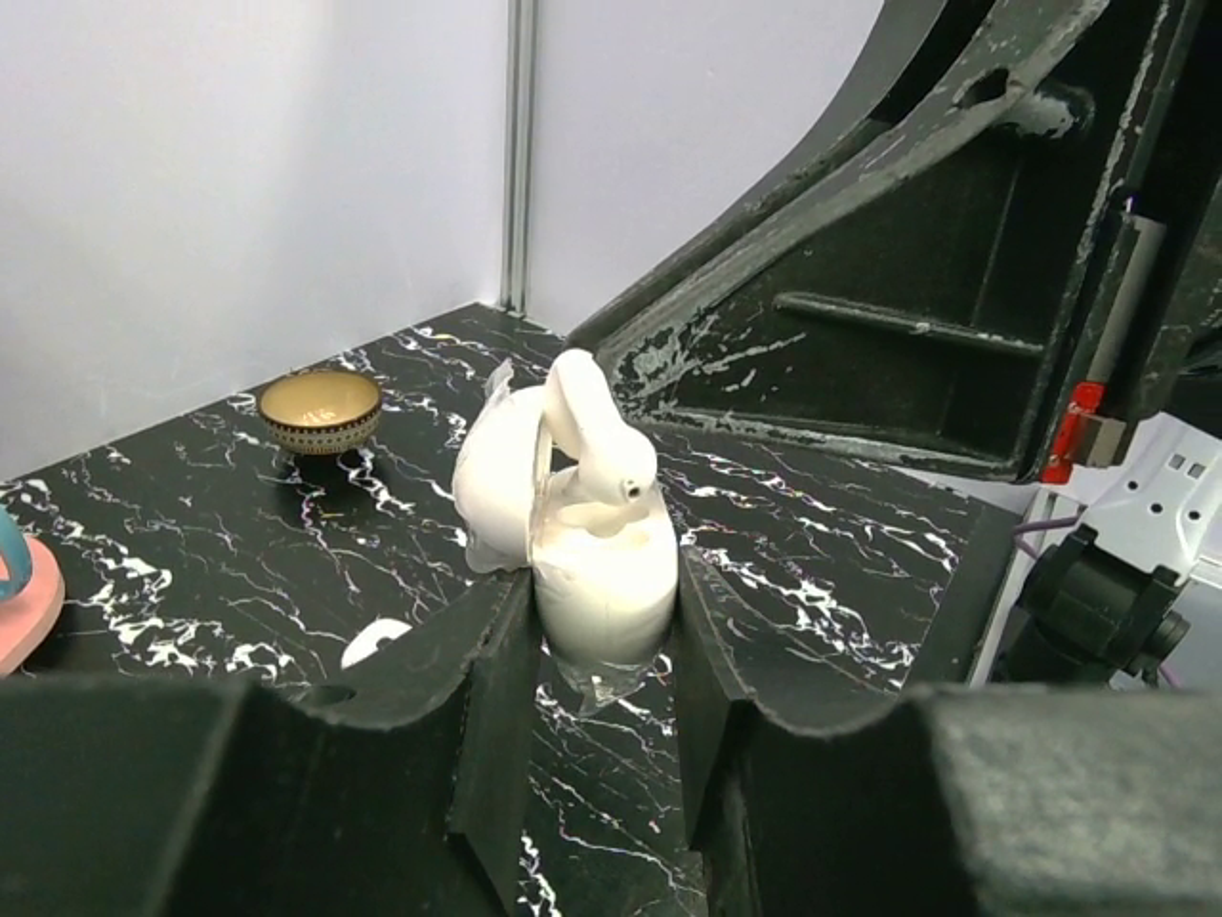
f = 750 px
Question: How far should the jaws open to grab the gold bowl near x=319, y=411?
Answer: approximately 10.5 centimeters

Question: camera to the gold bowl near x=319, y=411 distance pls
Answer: approximately 70.3 centimeters

